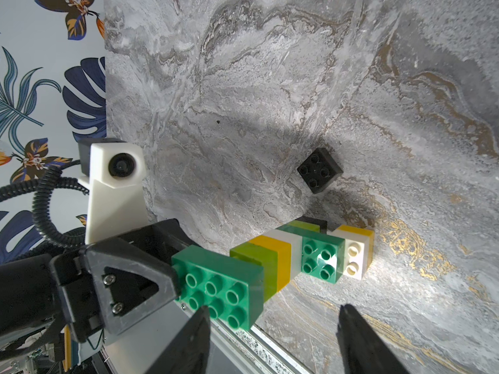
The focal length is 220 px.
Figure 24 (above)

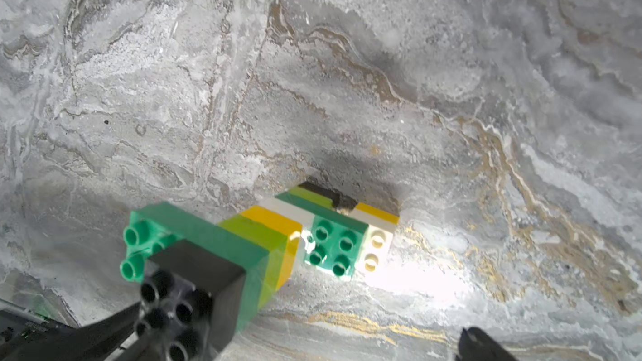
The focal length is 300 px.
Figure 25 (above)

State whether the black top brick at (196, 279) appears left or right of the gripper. Easy: left.
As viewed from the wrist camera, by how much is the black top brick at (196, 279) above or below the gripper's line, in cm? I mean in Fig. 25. Approximately 0.7 cm up.
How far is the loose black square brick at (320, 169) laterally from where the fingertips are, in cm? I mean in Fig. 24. Maybe 4.0 cm right.
